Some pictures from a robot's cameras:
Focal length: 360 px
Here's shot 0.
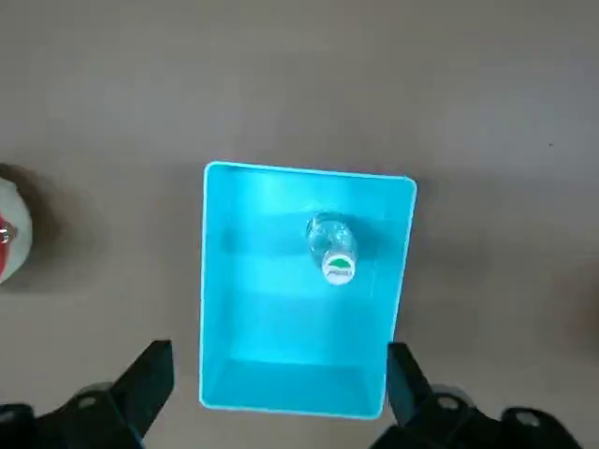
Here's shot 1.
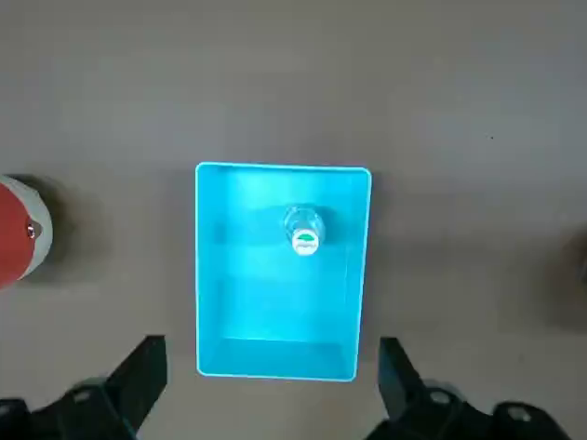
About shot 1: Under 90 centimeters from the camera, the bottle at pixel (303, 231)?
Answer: yes
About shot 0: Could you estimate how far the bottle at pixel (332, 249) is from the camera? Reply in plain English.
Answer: The depth of the bottle at pixel (332, 249) is 36.4 centimeters.
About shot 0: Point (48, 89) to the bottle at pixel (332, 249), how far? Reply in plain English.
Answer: The direct distance between point (48, 89) and the bottle at pixel (332, 249) works out to 43.7 centimeters.
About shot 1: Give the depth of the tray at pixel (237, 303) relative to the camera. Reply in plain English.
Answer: Measured from the camera, the tray at pixel (237, 303) is 63.0 centimeters away.
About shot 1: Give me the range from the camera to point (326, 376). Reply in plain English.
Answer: The depth of point (326, 376) is 56.2 centimeters.
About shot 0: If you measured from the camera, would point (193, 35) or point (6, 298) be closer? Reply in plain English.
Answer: Measured from the camera, the closer of point (193, 35) and point (6, 298) is point (193, 35).
